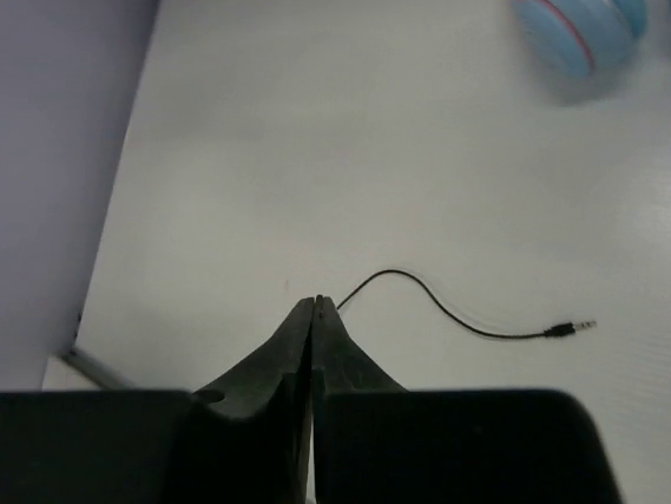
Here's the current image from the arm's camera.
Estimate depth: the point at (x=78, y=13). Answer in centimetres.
Somewhere near 73.9 cm.
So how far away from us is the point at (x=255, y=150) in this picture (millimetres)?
Its depth is about 559 mm.
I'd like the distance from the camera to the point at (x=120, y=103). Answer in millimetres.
It's roughly 812 mm from the lens.
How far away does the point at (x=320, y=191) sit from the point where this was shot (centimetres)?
Estimated at 48.4 cm.
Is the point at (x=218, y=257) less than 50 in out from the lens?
yes
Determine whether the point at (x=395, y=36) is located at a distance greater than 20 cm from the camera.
yes
